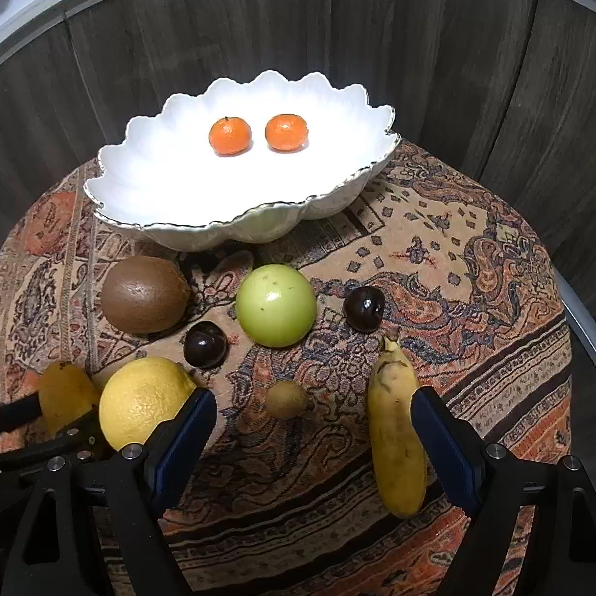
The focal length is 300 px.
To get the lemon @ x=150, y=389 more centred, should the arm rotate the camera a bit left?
yes
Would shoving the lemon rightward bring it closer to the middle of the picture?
yes
